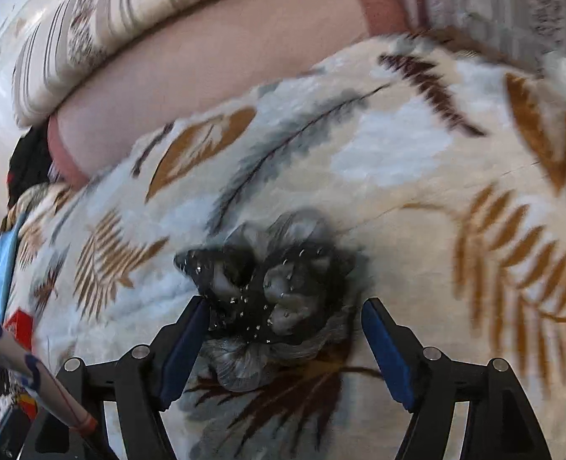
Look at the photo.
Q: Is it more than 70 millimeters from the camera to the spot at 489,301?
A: Yes
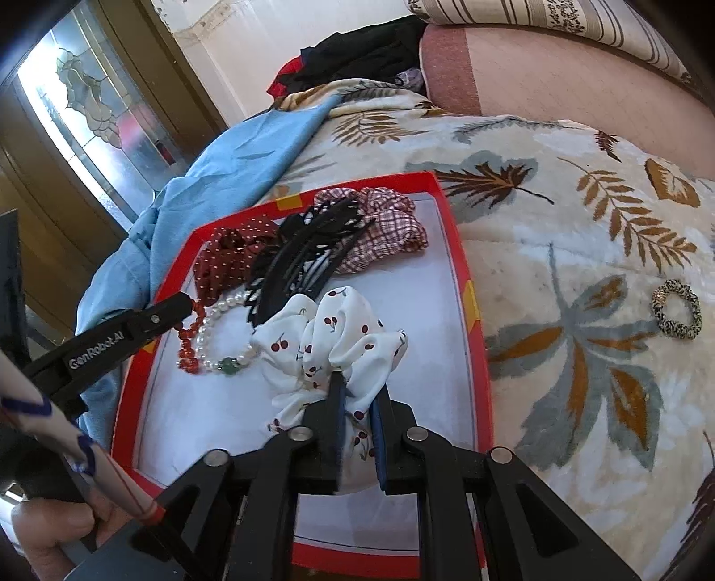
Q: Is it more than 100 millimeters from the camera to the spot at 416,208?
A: Yes
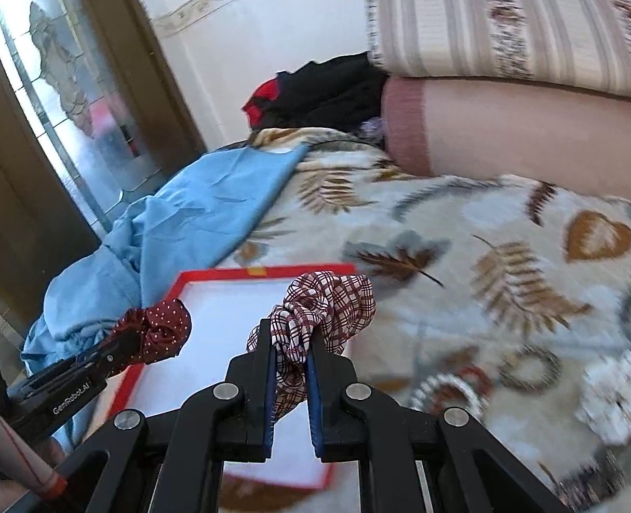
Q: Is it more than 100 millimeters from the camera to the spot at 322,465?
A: Yes
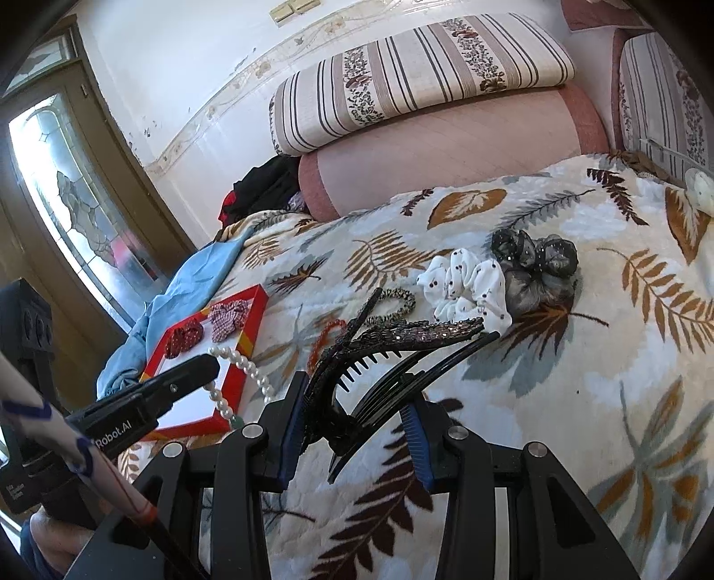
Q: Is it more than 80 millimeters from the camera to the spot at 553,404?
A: Yes
